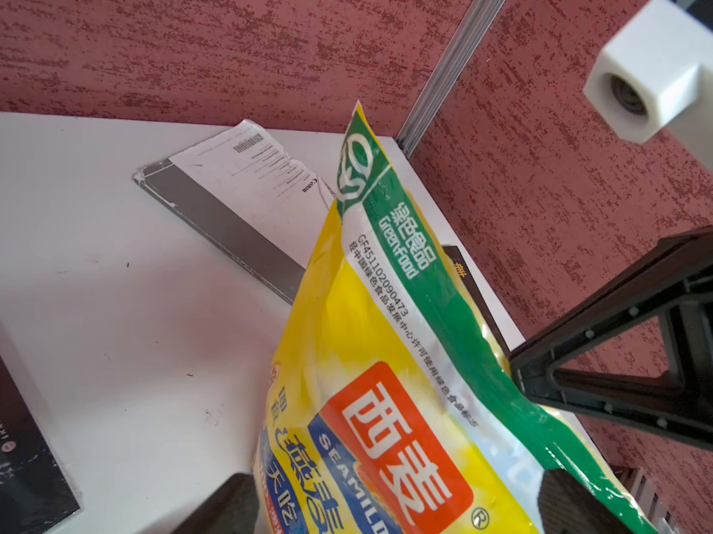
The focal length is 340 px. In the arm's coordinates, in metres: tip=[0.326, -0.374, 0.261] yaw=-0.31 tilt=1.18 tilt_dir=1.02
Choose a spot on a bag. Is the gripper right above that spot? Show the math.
Bag: pixel (407, 451)
Going straight down, the gripper lands at: (275, 526)
Error right in the image ≈ 0.023 m
Error up in the image ≈ 0.018 m
Image right, in the arm's axes = (cos(yaw), sin(yaw)) = (cos(-0.31), sin(-0.31)) = (0.952, -0.305)
Image up, in the arm's axes = (-sin(yaw), cos(yaw)) = (0.305, 0.952)
Move = error right × image right + error up × image up = 0.023 × (0.952, -0.305) + 0.018 × (0.305, 0.952) = (0.027, 0.010) m
New position = tip + move = (0.326, -0.374) + (0.027, 0.010) = (0.353, -0.364) m
Distance to move = √(0.027² + 0.010²) = 0.029 m
Lined up (within 0.02 m)? 0.029 ≥ 0.02, so no
